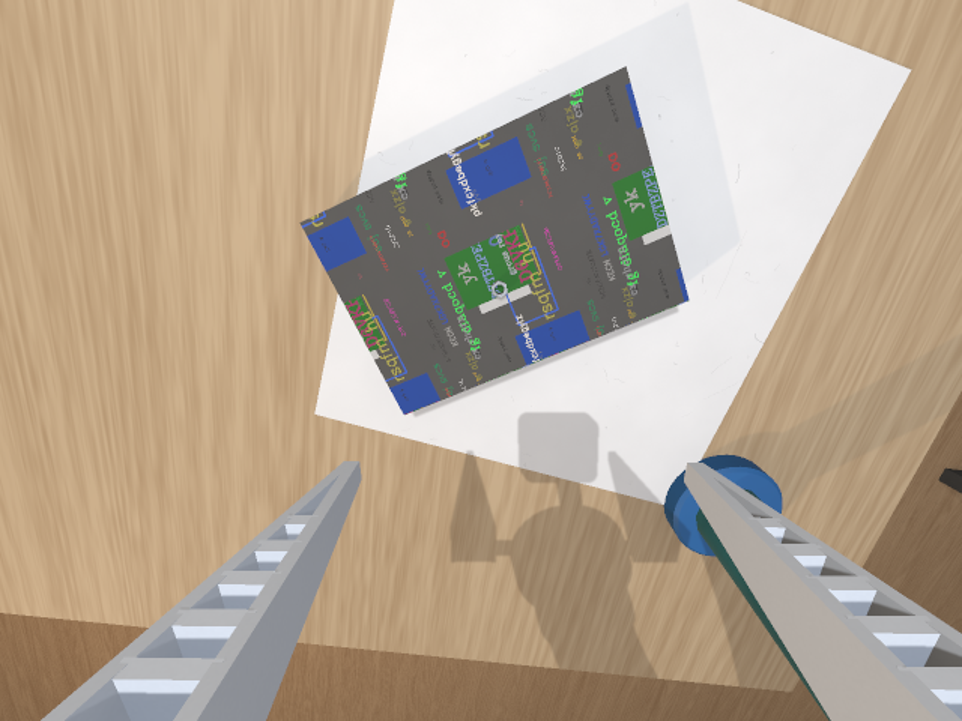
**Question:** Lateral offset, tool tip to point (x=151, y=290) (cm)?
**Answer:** left by 25.3 centimetres

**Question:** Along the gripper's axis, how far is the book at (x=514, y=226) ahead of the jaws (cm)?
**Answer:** 17.2 centimetres

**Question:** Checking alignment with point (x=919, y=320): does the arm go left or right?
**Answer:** right

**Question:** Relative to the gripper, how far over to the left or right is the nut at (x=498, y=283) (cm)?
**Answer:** left by 0.3 centimetres

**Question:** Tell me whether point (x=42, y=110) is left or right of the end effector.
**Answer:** left

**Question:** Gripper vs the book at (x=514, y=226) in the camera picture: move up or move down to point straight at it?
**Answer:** up

